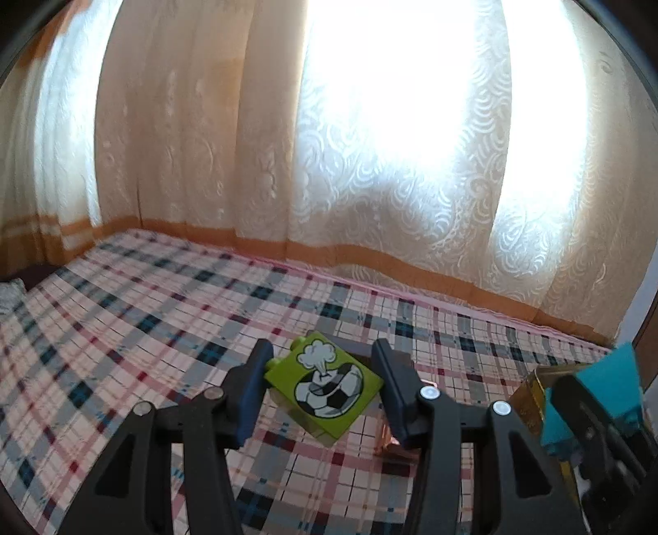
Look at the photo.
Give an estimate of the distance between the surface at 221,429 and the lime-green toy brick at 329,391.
About 4.3 centimetres, straight-line.
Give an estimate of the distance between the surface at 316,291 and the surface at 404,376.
About 22.8 centimetres, straight-line.
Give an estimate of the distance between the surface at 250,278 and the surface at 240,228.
About 8.9 centimetres, straight-line.
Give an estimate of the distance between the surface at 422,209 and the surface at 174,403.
About 33.3 centimetres, straight-line.
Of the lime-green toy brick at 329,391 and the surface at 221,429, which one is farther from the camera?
It would be the lime-green toy brick at 329,391.
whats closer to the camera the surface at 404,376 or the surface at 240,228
Closer: the surface at 404,376
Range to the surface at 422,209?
Somewhere near 29.1 centimetres.
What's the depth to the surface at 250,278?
I'd say 31.2 centimetres.
